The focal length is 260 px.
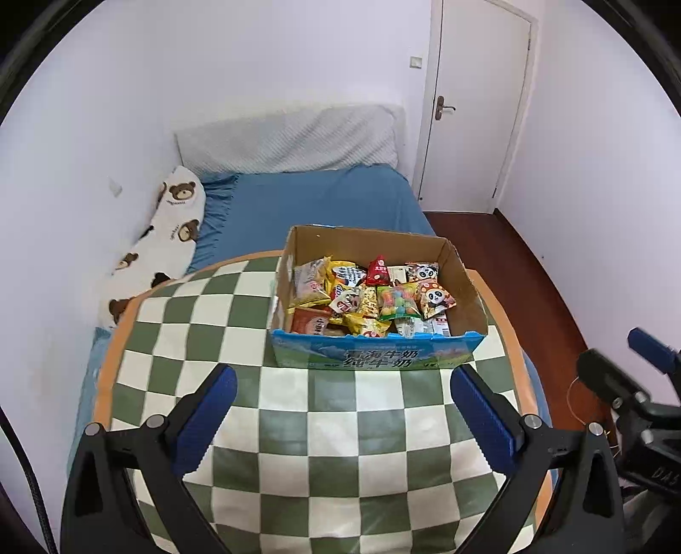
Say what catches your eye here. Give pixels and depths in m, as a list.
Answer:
- blue bed (315,204): 1.357 m
- checked cloth (298,431): 0.369 m
- cardboard box (374,355): 0.389 m

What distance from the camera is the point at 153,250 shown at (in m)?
1.005

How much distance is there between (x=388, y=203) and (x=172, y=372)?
1.294 metres

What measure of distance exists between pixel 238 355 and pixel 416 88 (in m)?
1.878

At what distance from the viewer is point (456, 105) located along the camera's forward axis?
1.439 metres

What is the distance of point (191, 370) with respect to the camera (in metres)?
0.399

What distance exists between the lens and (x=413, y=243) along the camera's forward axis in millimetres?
542

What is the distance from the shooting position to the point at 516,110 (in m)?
1.415

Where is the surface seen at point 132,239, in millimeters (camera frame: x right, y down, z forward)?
(-1103, -261, 1004)

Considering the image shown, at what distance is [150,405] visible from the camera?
0.348 metres

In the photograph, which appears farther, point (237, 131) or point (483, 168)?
point (483, 168)

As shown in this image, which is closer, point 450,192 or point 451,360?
point 451,360

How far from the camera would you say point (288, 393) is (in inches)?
15.75

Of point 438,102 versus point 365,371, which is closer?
point 365,371

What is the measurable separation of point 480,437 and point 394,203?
4.655 feet

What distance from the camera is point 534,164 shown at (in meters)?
1.536

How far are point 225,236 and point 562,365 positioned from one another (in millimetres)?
2208

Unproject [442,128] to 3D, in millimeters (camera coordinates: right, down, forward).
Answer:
(736, -1212, 1593)
